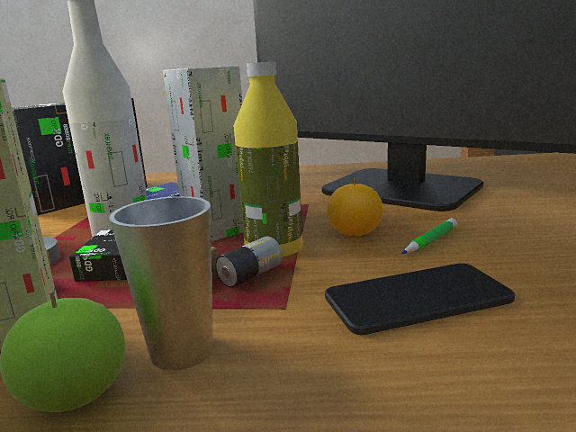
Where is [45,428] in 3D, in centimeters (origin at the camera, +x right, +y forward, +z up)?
(-14.7, 27.5, -12.9)

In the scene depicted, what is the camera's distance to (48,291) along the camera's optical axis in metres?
0.363

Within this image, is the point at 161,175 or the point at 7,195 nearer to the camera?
the point at 7,195

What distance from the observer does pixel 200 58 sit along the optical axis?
135.39 inches

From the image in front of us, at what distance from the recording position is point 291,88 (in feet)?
2.653

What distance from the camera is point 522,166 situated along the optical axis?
0.837m

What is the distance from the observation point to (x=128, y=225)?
0.281 m

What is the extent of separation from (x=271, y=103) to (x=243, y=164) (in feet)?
0.225

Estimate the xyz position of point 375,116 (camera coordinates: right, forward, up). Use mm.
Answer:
(140, 724, 159)

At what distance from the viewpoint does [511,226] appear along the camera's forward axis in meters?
0.553

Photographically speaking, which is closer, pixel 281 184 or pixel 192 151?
pixel 281 184

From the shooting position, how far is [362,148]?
3.860m

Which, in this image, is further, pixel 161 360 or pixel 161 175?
pixel 161 175

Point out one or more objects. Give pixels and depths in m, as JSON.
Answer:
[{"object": "cup", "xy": [169, 275], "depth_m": 0.293}, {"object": "bottle", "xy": [268, 163], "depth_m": 0.467}]

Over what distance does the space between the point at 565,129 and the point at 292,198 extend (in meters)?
0.364

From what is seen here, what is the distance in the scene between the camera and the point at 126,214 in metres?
0.320

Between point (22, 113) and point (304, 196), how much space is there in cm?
43.9

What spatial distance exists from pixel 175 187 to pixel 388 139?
0.345 m
